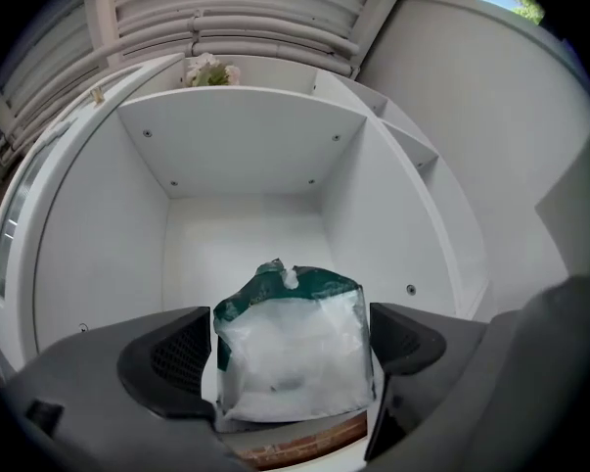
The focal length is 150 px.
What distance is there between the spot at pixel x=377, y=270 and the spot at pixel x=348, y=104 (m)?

0.326 metres.

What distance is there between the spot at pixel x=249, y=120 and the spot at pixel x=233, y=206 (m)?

0.200 metres.

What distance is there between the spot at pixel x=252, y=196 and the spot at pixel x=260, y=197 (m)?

0.020 metres.

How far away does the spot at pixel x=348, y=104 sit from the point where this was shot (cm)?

22.8 centimetres.

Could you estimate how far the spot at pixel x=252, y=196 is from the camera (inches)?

14.0 inches.

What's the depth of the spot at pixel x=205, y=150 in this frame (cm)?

21.1 centimetres.

